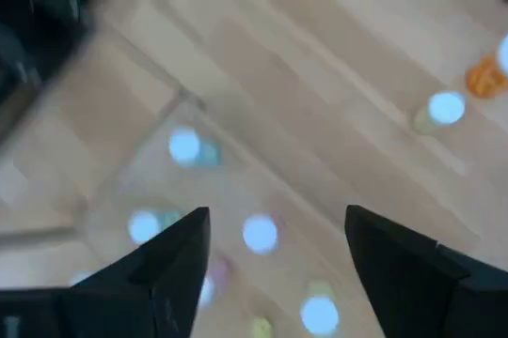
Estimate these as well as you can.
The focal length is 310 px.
How far would my fingertips travel in a straight line to get to the small pale yellowish bottle @ (443,112)? Answer in centimetres. Tell me briefly.
Answer: The distance separating the small pale yellowish bottle @ (443,112) from the fingertips is 21.5 centimeters.
